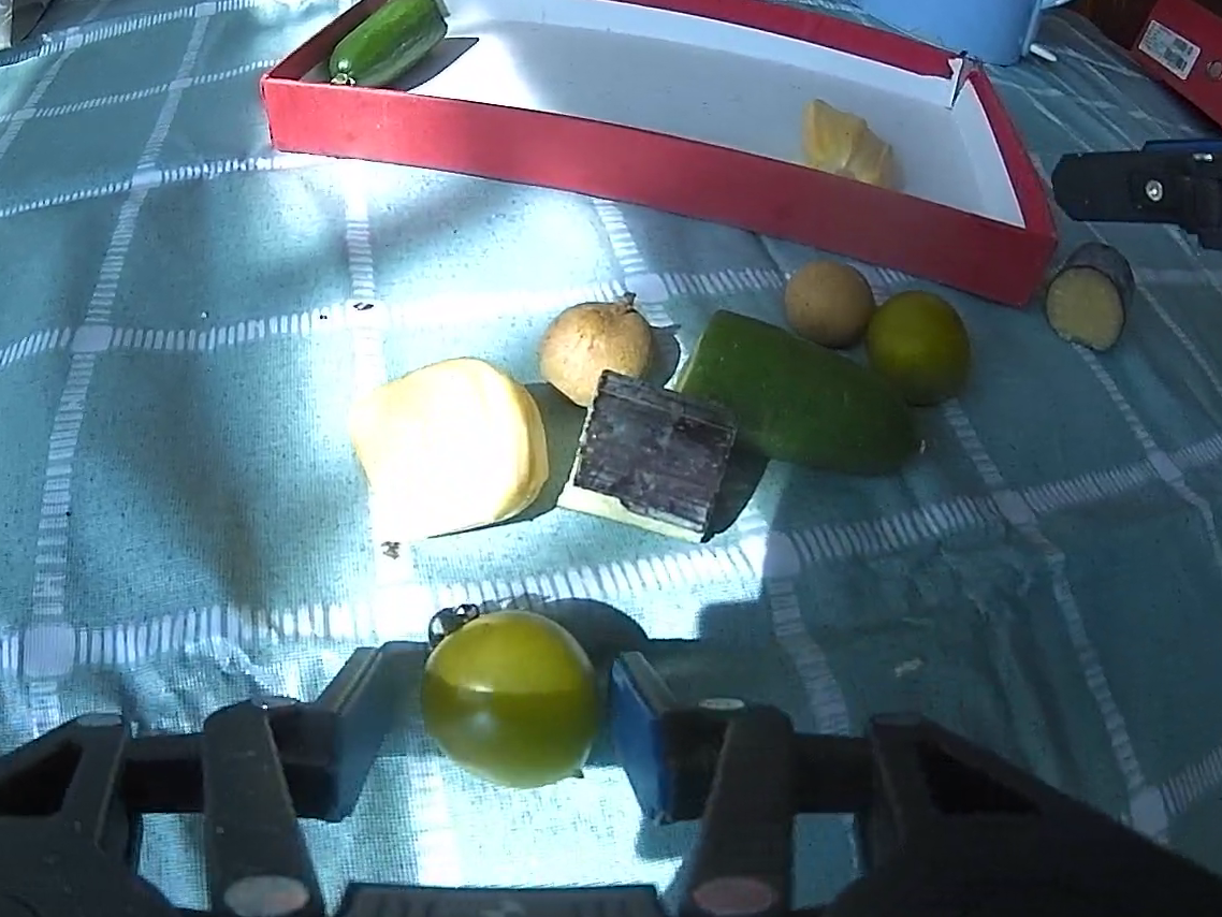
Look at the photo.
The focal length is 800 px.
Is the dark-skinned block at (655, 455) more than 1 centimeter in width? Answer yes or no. yes
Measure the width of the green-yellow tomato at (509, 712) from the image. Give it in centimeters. 3.1 centimeters
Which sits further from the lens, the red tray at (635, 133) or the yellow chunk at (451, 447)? the red tray
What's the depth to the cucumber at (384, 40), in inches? 12.5 inches
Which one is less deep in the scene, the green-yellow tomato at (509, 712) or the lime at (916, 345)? the green-yellow tomato
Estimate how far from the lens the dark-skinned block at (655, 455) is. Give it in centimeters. 17.5 centimeters
